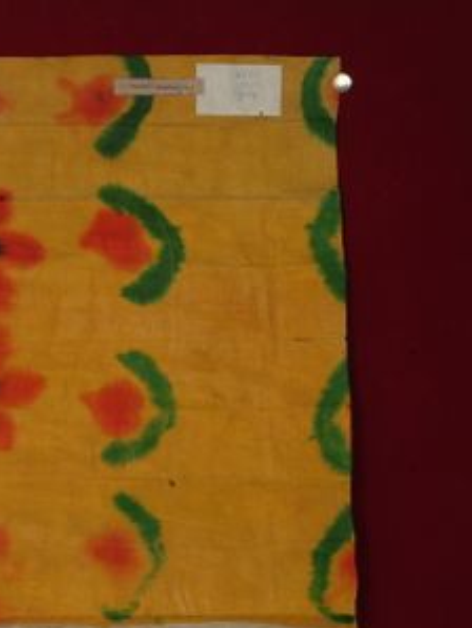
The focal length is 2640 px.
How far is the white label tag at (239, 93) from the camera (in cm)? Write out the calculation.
Edge pixels: (195, 95), (282, 96)
Physical span ≈ 6.8 cm
Span in the image = √((282 - 195)² + (96 - 95)²) = 87 px
Depth = focal length · physical span / span in the image = 2640 · 6.8 / 87 = 206.3 cm
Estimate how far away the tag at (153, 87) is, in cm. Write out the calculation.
Edge pixels: (113, 87), (203, 87)
Physical span ≈ 7.1 cm
Span in the image = 203 - 113 = 90 px
Depth = focal length · physical span / span in the image = 2640 · 7.1 / 90 = 208.3 cm
